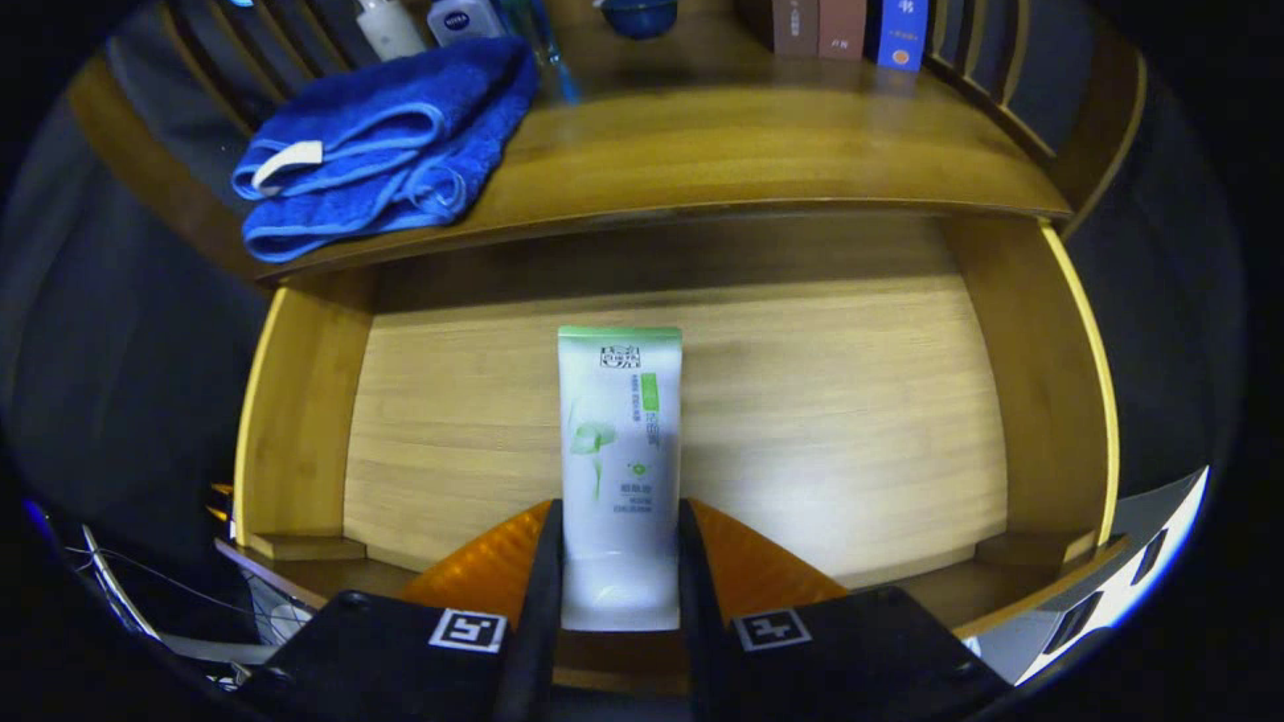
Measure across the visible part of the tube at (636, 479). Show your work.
Real span ≈ 3.5 cm
Edge pixels: (562, 479), (679, 479)
Span in pixels = 679 - 562 = 117 px
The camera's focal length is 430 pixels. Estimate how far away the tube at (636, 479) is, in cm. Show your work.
Distance = focal length · real span / span in pixels = 430 · 3.5 / 117 = 12.9 cm
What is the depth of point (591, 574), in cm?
11.0
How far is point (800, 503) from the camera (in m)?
0.23
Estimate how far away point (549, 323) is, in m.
0.30
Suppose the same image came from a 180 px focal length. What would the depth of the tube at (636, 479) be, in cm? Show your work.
Distance = focal length · real span / span in pixels = 180 · 3.5 / 117 = 5.4 cm
